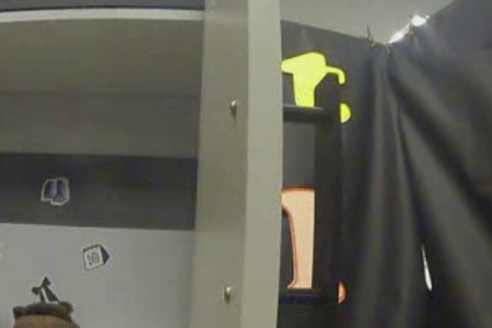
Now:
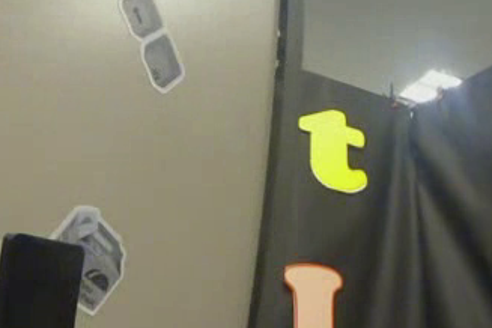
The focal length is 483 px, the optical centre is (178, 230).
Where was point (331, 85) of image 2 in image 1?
[309, 31]
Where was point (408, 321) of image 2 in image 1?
[403, 240]
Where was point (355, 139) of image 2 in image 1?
[336, 76]
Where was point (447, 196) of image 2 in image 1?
[426, 120]
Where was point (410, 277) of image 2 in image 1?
[400, 199]
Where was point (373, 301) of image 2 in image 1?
[369, 224]
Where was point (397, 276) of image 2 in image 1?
[389, 198]
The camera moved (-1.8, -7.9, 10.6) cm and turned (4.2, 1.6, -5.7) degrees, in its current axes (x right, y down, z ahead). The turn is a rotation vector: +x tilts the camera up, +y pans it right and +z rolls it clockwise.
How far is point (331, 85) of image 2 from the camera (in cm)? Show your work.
Match in image 1: (309, 31)
Lens distortion: too large to triangulate
Estimated depth ≈ 133.2 cm
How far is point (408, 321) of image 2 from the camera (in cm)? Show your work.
Match in image 1: (403, 240)
Lens distortion: too large to triangulate
Estimated depth ≈ 107.0 cm
